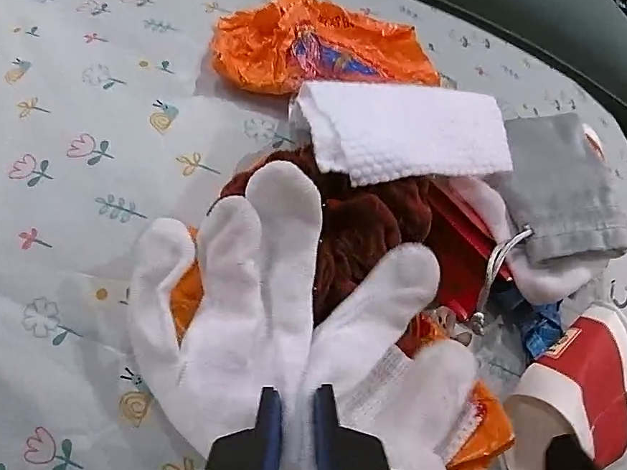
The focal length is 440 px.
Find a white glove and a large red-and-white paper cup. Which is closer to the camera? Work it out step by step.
White glove: pixel (249, 334), depth ≈ 13.1 cm
Large red-and-white paper cup: pixel (583, 387), depth ≈ 15.4 cm
Compare the depths: 13.1 < 15.4
Closer: white glove
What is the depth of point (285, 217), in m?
0.137
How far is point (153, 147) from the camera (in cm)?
19.8
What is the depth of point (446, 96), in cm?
17.6
